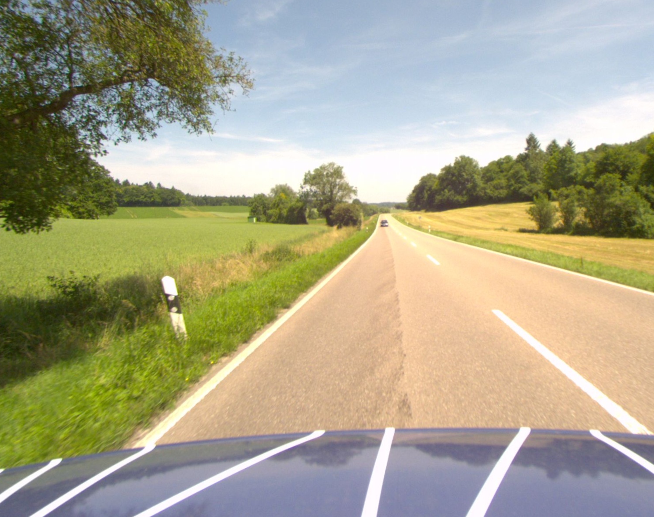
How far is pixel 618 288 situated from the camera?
869cm

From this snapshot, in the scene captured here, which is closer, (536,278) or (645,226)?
(536,278)

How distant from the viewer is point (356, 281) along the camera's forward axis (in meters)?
11.7

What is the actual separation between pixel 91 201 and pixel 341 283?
6.03 m

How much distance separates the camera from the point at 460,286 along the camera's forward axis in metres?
9.96

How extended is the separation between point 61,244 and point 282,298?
21432 mm

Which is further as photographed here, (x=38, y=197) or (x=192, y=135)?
(x=192, y=135)

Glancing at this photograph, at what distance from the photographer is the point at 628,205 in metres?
44.0

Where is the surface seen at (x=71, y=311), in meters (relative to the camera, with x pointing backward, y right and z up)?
(-10.54, -5.76, -1.17)

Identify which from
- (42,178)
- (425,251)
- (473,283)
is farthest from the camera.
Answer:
(425,251)

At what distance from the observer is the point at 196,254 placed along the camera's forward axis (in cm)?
2689

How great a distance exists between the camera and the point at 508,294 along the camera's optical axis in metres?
8.46

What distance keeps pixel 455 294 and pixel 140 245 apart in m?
23.3

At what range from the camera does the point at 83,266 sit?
18650 mm

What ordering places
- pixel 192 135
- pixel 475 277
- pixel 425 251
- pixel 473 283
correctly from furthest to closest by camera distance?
pixel 425 251
pixel 475 277
pixel 473 283
pixel 192 135

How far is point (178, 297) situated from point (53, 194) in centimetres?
492

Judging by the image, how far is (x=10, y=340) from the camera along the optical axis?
785 cm

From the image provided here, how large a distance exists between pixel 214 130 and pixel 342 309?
5066mm

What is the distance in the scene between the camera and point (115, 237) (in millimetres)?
32959

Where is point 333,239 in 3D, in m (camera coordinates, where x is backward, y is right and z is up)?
(-45.19, 1.21, 2.16)

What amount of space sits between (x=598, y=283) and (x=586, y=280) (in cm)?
44

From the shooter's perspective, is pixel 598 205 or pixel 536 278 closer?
pixel 536 278

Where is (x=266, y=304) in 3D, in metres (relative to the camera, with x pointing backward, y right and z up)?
(-8.20, -1.08, -0.87)
